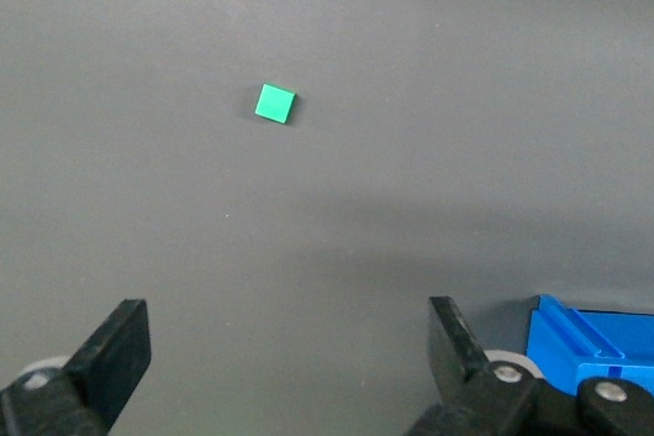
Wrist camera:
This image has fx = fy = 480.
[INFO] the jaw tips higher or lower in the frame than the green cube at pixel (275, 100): Lower.
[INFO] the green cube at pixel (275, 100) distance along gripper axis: 38.9 cm.
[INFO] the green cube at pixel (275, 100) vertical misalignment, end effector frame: 8.3 cm up.
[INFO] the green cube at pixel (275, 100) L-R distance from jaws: 4.0 cm left.
